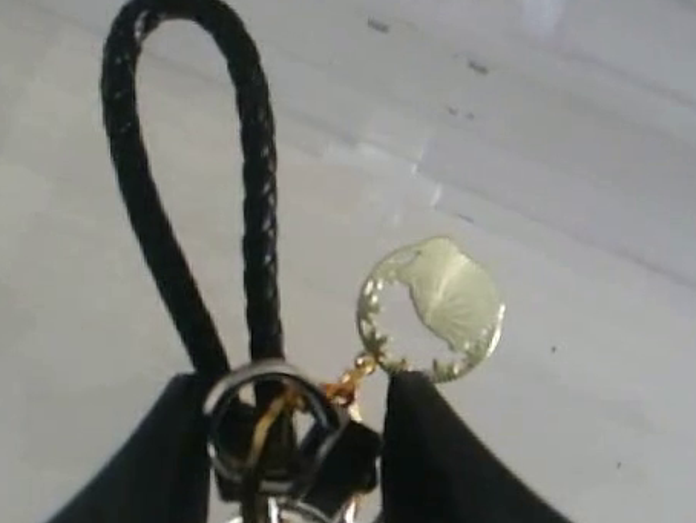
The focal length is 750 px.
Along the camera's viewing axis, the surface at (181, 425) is 9.6 cm out.
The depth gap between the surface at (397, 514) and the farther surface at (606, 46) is 12.6 cm.
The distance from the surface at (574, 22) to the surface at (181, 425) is 16.1 cm.
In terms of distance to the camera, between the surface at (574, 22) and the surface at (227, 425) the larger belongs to the surface at (574, 22).
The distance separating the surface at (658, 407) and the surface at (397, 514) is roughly 15.7 cm.
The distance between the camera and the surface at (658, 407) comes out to 21.5 cm.
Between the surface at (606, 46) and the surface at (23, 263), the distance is 17.0 cm.
